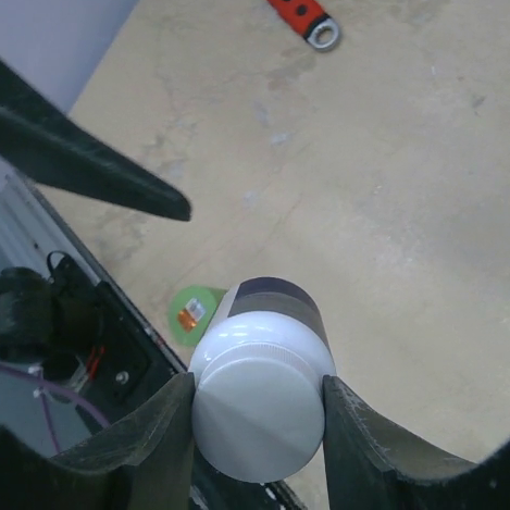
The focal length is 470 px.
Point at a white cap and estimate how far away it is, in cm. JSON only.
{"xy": [261, 363], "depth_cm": 13.2}
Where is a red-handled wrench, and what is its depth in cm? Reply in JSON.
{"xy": [325, 37], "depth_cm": 48.6}
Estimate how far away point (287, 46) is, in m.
0.510
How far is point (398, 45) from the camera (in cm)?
44.9
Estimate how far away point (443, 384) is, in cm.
38.1
